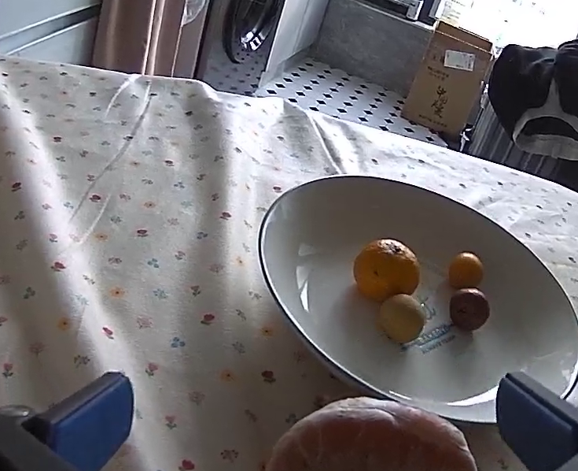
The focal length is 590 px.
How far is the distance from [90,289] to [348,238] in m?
0.172

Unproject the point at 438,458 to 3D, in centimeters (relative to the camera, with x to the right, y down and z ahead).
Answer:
(6.3, 9.5, 23.2)

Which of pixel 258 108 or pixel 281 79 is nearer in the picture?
pixel 258 108

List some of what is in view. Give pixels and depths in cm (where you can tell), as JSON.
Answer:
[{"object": "bread roll", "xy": [369, 461], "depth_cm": 23.3}, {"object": "small orange fruit", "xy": [465, 268], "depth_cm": 38.5}, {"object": "dark red fruit", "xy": [469, 307], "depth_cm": 35.1}, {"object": "white plate", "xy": [513, 360]}, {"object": "pale yellow fruit", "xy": [401, 317], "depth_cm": 33.1}]

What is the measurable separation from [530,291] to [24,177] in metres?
0.345

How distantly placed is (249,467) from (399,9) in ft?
9.436

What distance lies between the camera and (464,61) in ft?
7.875

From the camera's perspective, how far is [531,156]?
130.9cm

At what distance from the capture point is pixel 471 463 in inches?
9.17

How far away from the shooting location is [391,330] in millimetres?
334

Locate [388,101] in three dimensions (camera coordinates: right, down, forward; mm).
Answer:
(477, -646, 2736)

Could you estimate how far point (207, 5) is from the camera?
1.627 metres

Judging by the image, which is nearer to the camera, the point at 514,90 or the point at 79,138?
the point at 79,138

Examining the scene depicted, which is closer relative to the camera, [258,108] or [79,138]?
[79,138]

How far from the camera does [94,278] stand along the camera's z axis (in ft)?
1.039

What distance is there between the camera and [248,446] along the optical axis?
0.844ft

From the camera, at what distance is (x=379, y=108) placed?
8.645ft

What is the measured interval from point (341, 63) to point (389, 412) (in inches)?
112.20
